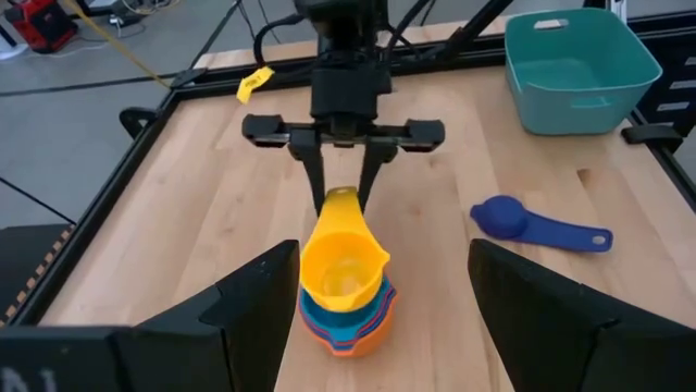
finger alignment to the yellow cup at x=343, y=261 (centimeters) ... left 1.7 / down 9.0
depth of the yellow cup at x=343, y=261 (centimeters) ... 28.6
